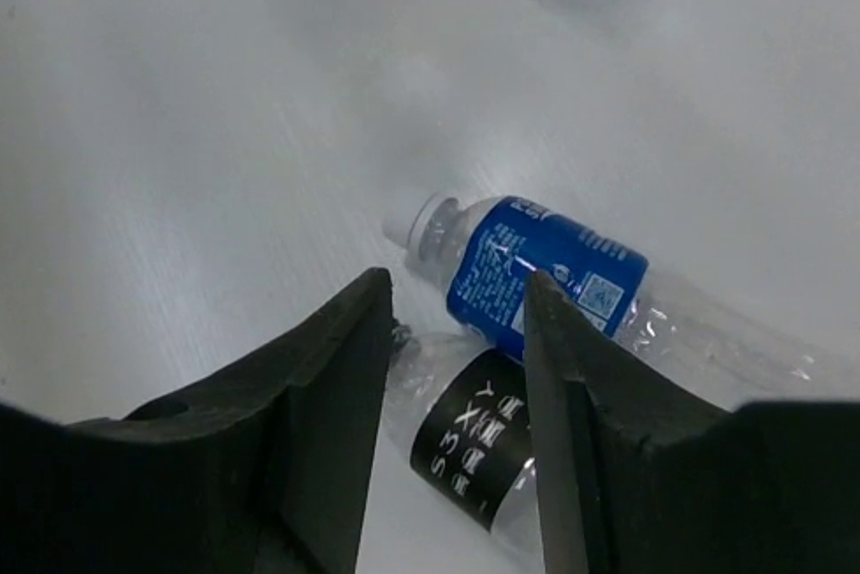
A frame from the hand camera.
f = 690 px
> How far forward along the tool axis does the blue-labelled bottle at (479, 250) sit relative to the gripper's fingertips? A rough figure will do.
~87 mm
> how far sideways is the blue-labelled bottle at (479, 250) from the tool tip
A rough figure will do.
4 mm right
